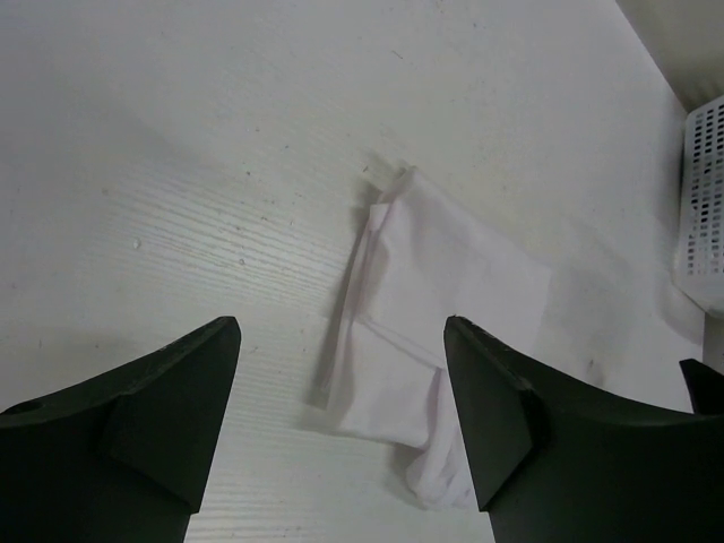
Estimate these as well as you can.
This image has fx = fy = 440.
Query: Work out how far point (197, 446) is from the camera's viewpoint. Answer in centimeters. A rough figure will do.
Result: Approximately 11 centimeters
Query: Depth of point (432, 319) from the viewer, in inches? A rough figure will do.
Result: Approximately 11 inches
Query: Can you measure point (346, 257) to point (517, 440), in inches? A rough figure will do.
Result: Approximately 7 inches
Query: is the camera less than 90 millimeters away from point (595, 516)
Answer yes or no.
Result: Yes
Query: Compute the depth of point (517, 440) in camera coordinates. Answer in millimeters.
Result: Approximately 85 millimeters
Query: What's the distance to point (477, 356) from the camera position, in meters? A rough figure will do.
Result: Approximately 0.11 meters
